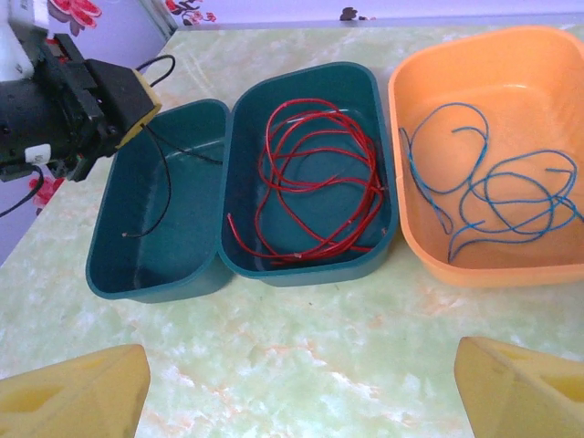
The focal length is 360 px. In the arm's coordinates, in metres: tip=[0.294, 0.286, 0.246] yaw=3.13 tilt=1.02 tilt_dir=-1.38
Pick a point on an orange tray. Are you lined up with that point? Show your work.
Orange tray: at (429, 260)
Where the gripper would land if it went straight down: (398, 409)
Offset right in the image ≈ 0.044 m
Offset up in the image ≈ 0.092 m
Image right, in the arm's axes = (cos(yaw), sin(yaw)) = (cos(3.13), sin(3.13)) = (-1.000, 0.012)
Image up, in the arm's axes = (-sin(yaw), cos(yaw)) = (-0.012, -1.000)
Move = offset right × image right + offset up × image up = 0.044 × (-1.000, 0.012) + 0.092 × (-0.012, -1.000) = (-0.045, -0.091) m
Target = tip + move = (0.294, 0.286) + (-0.045, -0.091) = (0.249, 0.195) m
Length of the move = √((-0.045)² + (-0.091)²) = 0.102 m
Lined up (within 0.02 m)? 0.102 ≥ 0.02, so no
